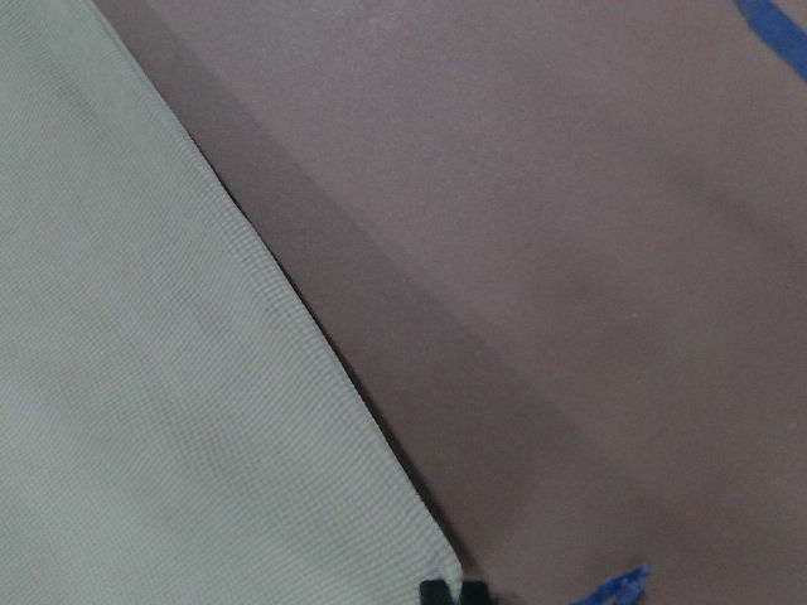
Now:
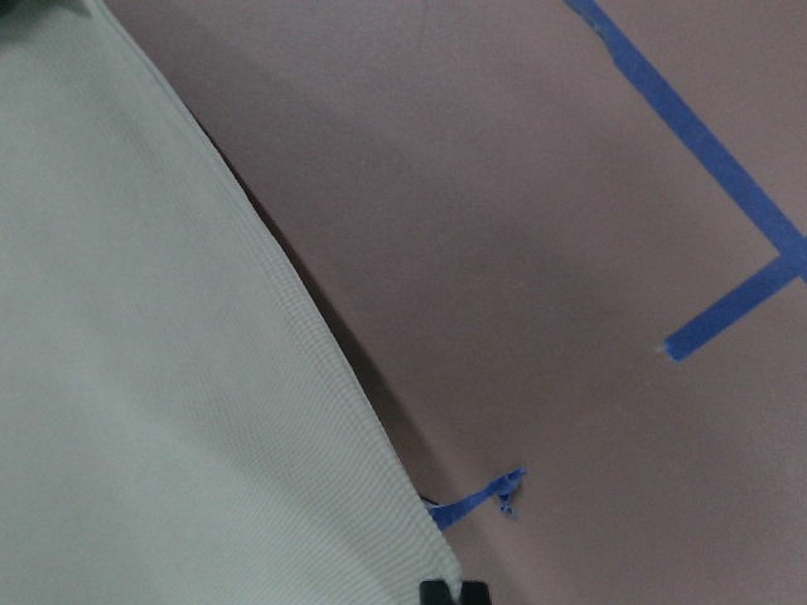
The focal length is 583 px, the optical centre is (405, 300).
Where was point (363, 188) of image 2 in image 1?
[409, 185]
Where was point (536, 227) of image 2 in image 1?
[646, 231]
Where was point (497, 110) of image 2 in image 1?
[586, 80]
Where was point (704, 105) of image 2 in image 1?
out of view
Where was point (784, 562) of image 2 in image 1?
out of view
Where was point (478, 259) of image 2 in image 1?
[567, 274]
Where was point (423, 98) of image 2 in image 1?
[486, 70]
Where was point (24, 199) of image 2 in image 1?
out of view
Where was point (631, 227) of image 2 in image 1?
[777, 228]
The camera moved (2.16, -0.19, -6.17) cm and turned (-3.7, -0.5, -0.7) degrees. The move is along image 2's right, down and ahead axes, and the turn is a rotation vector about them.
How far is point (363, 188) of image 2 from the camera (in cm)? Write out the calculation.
Match in image 1: (409, 185)
Lens distortion: small
Corrected for the turn = (409, 185) rotated by (3.7, 0.5, 0.7) degrees = (416, 145)
Disparity in x = 416 - 363 = 53 px
Pixels from centre = 416 - 405 = 11 px
Depth = (focal length * move right - pixels from centre * move ahead) / disparity = (583 * 2.16 - 11 * (-6.17)) / 53 = (1259.28 - (-67.87)) / 53 = 1327.15 / 53 = 25.0 cm
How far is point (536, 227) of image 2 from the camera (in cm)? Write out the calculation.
Match in image 1: (646, 231)
Lens distortion: small
Corrected for the turn = (646, 231) rotated by (3.7, 0.5, 0.7) degrees = (655, 195)
Disparity in x = 655 - 536 = 119 px
Pixels from centre = 655 - 405 = 250 px
Depth = (focal length * move right - pixels from centre * move ahead) / disparity = (583 * 2.16 - 250 * (-6.17)) / 119 = (1259.28 - (-1542.5)) / 119 = 2801.78 / 119 = 23.5 cm
